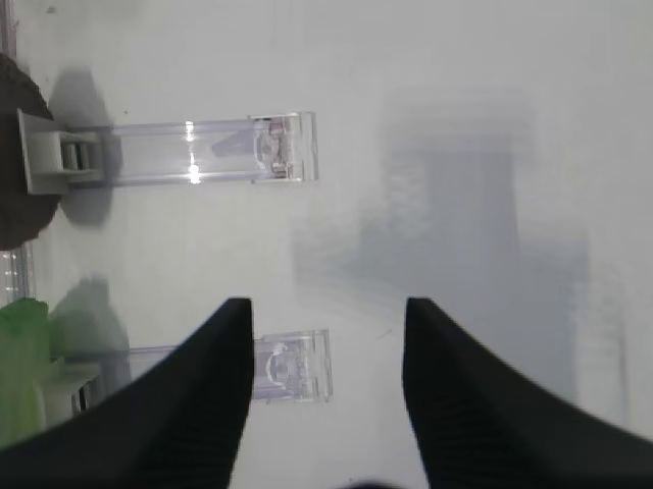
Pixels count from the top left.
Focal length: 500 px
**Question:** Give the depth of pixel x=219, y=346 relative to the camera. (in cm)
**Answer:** roughly 9.2 centimetres

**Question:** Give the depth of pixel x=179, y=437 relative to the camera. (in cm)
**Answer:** roughly 6.6 centimetres

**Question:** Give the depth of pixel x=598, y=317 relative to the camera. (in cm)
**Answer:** roughly 29.0 centimetres

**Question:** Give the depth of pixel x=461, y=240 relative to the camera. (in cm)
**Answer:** roughly 28.6 centimetres

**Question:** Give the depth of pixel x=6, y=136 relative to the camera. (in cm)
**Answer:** roughly 22.5 centimetres

